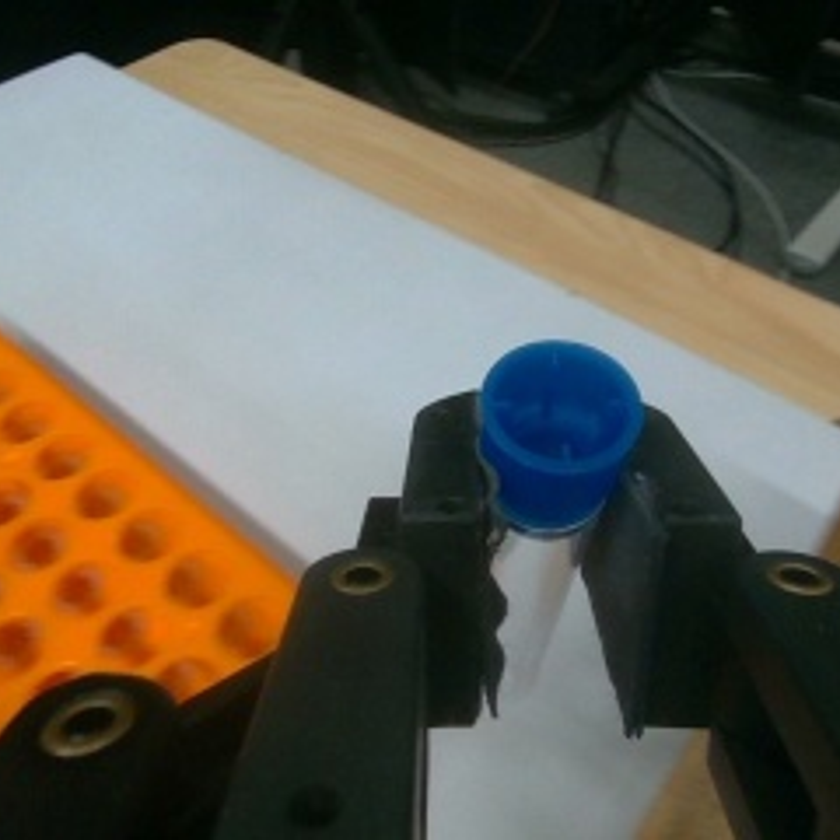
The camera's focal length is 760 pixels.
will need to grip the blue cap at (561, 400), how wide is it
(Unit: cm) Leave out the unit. 1.7
